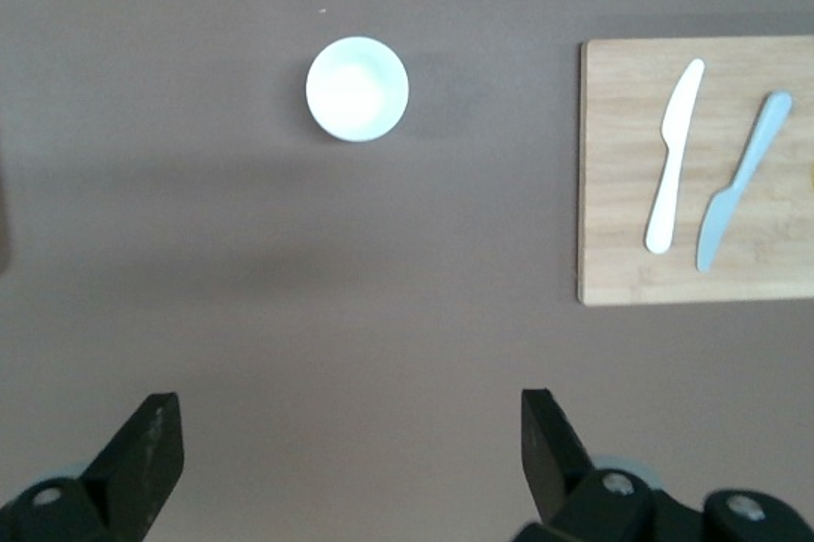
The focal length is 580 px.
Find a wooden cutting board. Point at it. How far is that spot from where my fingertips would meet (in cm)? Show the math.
Where the fingertips would meet: at (350, 400), depth ≈ 16.4 cm
Wooden cutting board: at (792, 247), depth ≈ 52.8 cm
Ahead = object depth - fingertip depth = 52.8 - 16.4 = 36.4 cm
Right of the fingertips ≈ 38.3 cm
Down from the fingertips ≈ -0.7 cm
Straight-line distance = √(ahead² + right² + down²) = √(36.4² + 38.3² + (-0.7)²) = 52.8 cm
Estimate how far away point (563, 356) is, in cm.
54.7
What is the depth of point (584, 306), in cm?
54.2
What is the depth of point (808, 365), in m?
0.555
